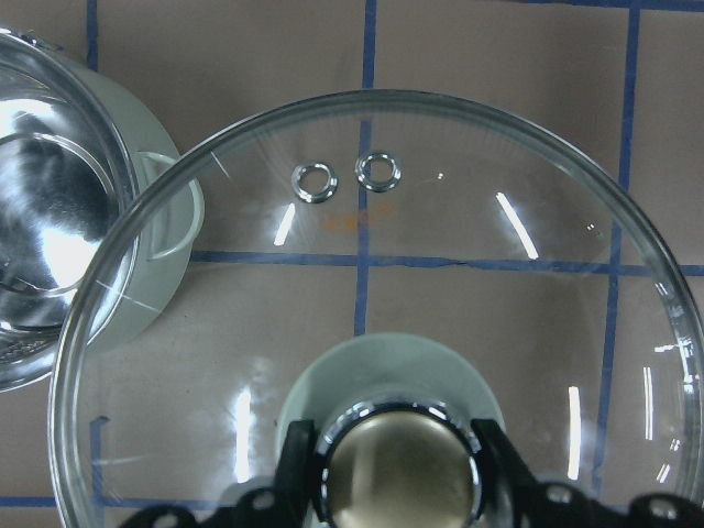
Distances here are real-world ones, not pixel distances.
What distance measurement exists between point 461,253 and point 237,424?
260mm

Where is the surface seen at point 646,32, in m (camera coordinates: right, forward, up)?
(0.255, 0.449, 0.203)

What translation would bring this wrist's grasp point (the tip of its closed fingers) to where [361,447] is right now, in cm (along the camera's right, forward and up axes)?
(-1.0, -2.9, 1.2)

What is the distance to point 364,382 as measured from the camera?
0.509 feet

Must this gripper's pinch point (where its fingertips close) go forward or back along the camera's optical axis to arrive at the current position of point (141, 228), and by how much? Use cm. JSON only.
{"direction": "forward", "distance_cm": 2.7}

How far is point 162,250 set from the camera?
34.8 centimetres

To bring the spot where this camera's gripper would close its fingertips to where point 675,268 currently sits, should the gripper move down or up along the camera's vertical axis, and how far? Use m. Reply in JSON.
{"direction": "up", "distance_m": 0.057}

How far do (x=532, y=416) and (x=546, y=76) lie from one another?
1.023 ft

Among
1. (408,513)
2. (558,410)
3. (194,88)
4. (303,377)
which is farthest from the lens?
(558,410)

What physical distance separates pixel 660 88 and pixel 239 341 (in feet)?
1.454

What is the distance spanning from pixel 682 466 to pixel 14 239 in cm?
46.9

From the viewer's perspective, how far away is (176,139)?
0.448 meters

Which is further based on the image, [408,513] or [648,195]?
[648,195]

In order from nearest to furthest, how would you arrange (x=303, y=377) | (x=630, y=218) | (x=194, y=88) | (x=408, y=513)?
(x=408, y=513) < (x=303, y=377) < (x=630, y=218) < (x=194, y=88)

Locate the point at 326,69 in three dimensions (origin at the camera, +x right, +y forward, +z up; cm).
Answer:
(-2.9, 44.6, 16.8)

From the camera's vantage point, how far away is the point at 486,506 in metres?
0.139

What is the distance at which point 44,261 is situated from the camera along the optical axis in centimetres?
41.4

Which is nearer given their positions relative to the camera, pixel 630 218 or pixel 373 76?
pixel 630 218

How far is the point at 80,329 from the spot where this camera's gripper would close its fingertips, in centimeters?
11.8

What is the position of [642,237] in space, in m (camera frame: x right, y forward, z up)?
(0.105, 0.188, 0.009)

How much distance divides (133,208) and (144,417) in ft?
1.146

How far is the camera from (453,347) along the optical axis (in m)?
0.471

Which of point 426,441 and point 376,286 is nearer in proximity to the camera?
point 426,441

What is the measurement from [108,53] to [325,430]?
1.415 feet

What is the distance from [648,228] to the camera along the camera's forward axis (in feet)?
0.612

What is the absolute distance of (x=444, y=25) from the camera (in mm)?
445

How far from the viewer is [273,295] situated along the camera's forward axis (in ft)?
1.517
